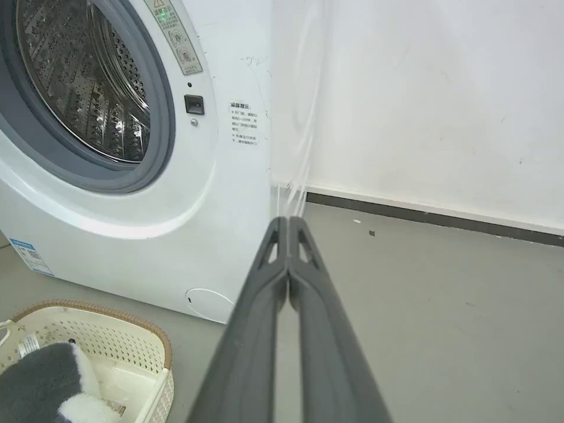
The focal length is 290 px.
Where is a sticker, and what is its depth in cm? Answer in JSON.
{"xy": [245, 134], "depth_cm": 32.9}
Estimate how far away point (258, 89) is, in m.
0.30
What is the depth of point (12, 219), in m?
0.57
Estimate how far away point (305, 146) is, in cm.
67.5
